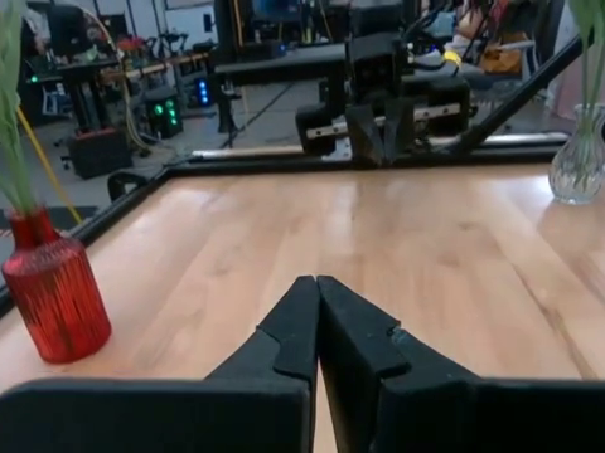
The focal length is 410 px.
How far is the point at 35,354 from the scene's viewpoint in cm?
32.9

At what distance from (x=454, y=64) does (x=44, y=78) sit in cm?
479.5

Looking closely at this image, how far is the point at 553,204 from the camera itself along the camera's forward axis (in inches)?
20.33

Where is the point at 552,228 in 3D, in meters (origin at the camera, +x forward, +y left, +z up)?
(0.464, -0.275, -0.002)

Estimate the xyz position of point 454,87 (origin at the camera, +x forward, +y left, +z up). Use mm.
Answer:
(439, -159, 147)

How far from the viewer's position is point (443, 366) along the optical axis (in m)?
0.062

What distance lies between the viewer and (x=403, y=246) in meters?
0.454

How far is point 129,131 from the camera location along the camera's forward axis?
433.9 centimetres

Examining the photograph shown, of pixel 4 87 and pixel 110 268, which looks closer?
pixel 4 87

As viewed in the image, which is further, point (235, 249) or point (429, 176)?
point (429, 176)

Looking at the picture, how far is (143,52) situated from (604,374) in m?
5.325

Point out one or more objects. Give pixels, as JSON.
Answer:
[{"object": "clear vase", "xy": [581, 159]}]

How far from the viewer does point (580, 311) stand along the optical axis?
1.105 feet

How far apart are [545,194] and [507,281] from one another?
22.7cm

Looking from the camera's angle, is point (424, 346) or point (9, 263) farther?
point (9, 263)

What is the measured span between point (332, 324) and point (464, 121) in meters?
0.439

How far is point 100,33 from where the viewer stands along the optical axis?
4161 millimetres

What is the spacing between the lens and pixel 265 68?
124.3 cm
